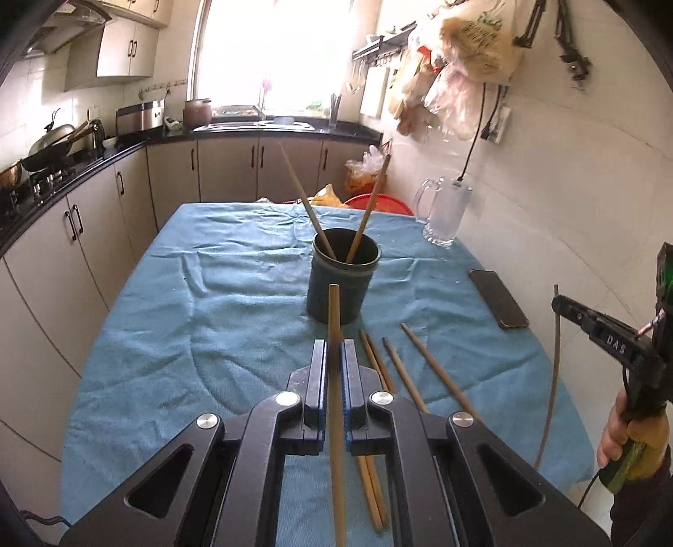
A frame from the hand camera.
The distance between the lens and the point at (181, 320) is 29 centimeters.
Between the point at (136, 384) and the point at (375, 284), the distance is 37 centimeters.
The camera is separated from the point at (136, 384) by 21 centimeters.
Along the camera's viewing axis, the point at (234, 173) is 135 centimeters out.
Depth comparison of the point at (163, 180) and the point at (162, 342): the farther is the point at (163, 180).
